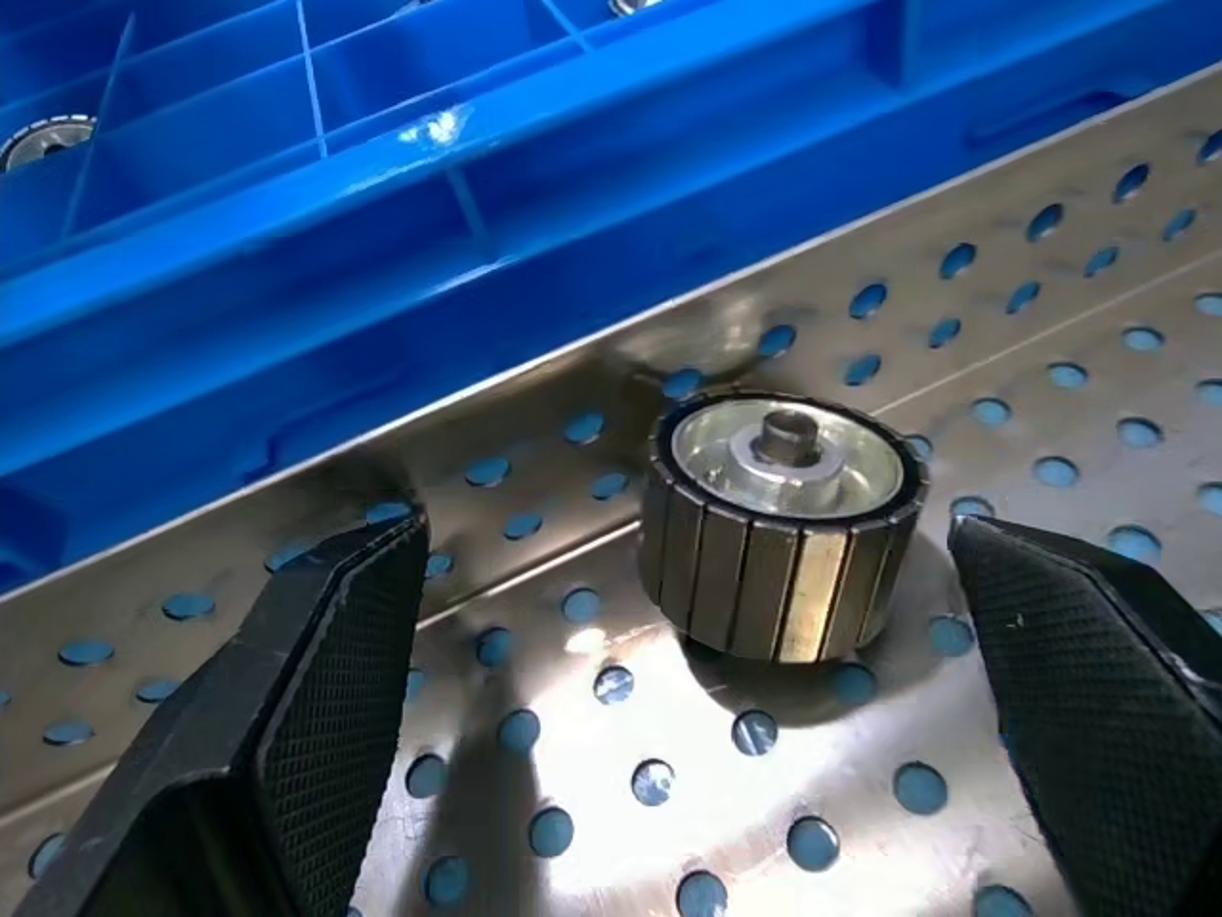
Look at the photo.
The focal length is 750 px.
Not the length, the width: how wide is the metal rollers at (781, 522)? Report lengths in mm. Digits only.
32
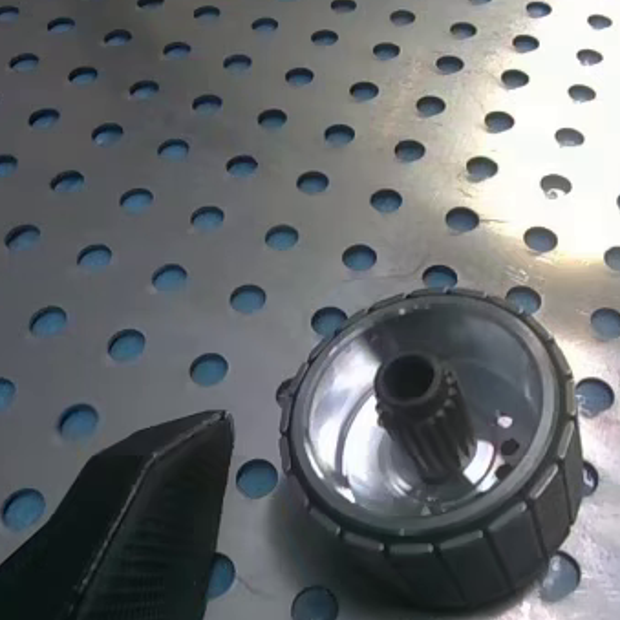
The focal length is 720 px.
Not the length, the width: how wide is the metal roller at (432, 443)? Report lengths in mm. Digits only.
39
